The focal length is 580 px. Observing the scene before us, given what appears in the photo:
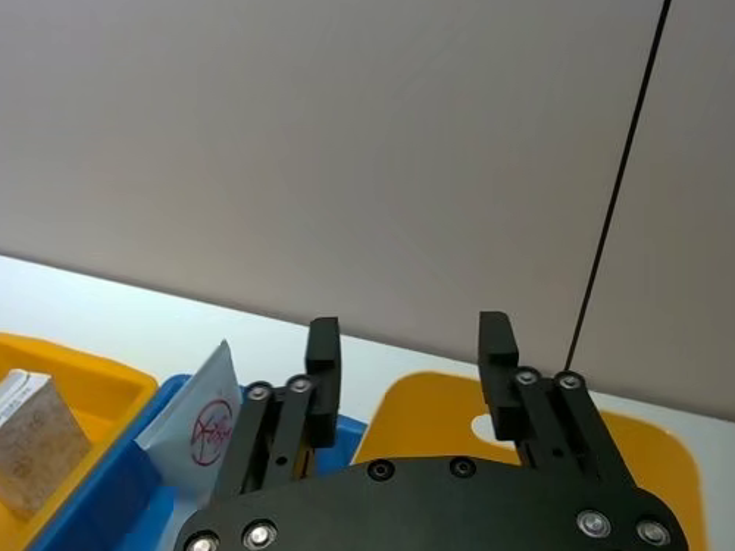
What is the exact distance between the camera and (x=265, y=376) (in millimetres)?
554

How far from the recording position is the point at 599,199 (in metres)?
0.40

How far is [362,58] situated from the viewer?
0.40m

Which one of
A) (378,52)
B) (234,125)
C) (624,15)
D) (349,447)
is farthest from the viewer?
(234,125)

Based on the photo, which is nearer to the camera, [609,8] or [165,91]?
[609,8]

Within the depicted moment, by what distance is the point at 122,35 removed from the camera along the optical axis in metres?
0.46

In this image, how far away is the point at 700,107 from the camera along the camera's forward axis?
0.34 meters

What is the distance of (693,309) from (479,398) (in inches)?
7.46

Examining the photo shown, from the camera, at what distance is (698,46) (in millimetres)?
319

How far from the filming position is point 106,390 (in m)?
0.48

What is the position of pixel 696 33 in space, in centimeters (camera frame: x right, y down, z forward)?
(18.5, -13.7, 31.6)

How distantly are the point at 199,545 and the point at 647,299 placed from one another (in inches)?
16.45

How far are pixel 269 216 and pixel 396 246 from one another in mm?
121

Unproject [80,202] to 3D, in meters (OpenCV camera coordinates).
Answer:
(-0.299, -0.077, 0.609)

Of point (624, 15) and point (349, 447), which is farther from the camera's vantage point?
point (349, 447)

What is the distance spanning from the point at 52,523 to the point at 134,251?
1.070 ft

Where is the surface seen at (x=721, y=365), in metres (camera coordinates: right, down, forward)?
(0.290, 0.074, 0.461)

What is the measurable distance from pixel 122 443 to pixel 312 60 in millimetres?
305

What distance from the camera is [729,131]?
0.34 m

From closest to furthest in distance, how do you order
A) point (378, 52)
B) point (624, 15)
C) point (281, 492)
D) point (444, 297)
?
point (281, 492) → point (624, 15) → point (378, 52) → point (444, 297)

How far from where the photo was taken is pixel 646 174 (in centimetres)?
37.9

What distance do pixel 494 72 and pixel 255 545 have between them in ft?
1.10

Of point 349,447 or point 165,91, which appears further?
point 165,91
